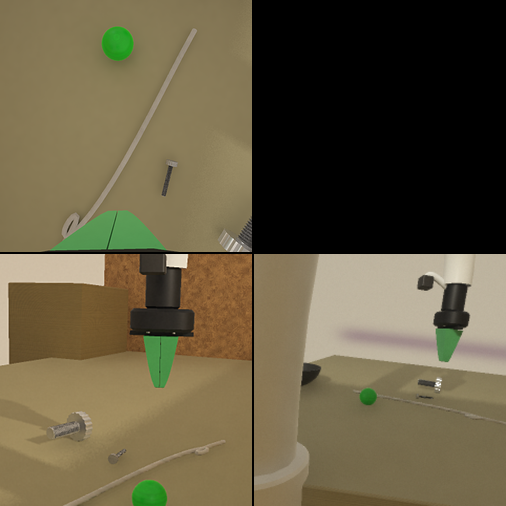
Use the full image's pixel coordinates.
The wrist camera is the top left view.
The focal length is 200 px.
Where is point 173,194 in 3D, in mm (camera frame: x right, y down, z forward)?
(60, 86, 253)

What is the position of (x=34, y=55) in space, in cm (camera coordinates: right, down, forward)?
(-11.8, -9.1, 26.0)

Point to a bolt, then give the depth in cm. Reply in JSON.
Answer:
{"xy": [168, 175], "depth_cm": 24.4}

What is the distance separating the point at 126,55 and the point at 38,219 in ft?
0.76

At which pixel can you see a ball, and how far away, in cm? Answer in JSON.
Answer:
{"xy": [117, 43], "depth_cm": 22.1}

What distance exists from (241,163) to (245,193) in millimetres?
38

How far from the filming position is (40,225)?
0.845ft

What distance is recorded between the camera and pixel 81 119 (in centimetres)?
25.8

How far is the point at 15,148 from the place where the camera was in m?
0.26

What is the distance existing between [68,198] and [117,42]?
0.20m

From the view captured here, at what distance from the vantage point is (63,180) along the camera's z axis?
0.844 ft

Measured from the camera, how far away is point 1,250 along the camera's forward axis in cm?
25.8

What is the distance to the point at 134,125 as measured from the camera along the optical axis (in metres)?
0.26

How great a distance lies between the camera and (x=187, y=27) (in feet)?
0.84

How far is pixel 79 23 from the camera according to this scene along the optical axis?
0.26 meters

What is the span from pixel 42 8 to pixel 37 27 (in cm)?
2.6
